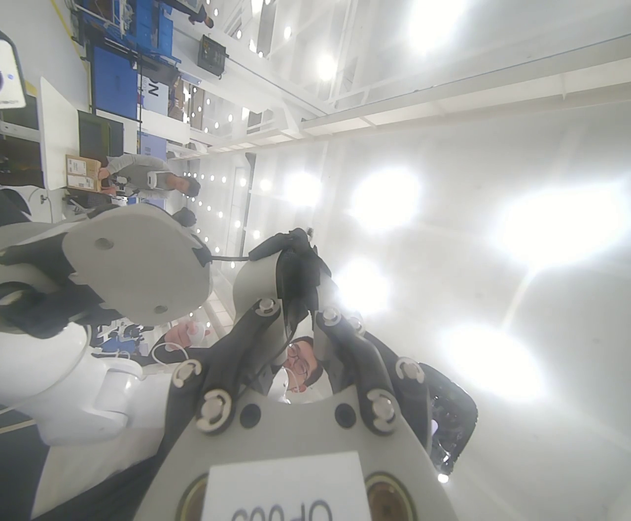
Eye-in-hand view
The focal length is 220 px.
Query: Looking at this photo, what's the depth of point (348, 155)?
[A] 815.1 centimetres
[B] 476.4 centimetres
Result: B
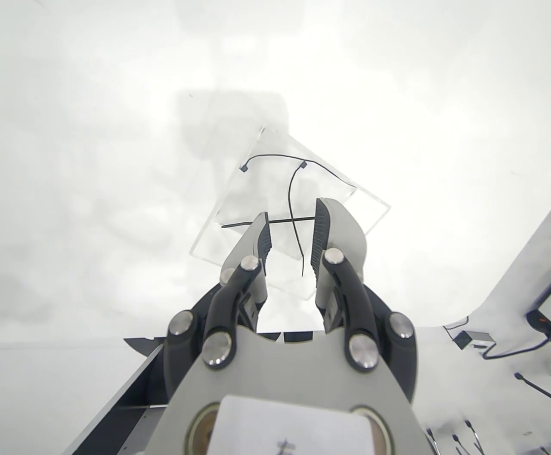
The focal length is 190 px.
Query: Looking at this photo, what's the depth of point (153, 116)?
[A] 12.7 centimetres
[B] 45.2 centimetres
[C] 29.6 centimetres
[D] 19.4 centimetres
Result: A
